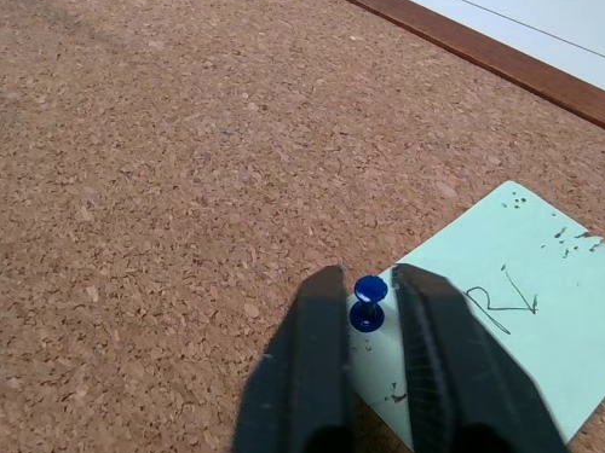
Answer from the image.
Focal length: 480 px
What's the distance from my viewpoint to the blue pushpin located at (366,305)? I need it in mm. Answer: 102 mm.
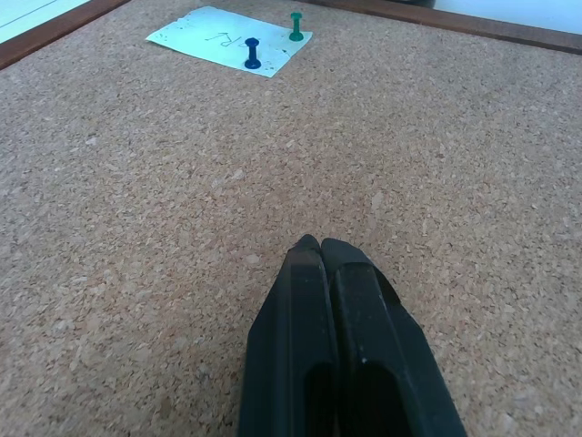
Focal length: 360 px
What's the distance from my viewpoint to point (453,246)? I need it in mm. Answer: 112 mm.
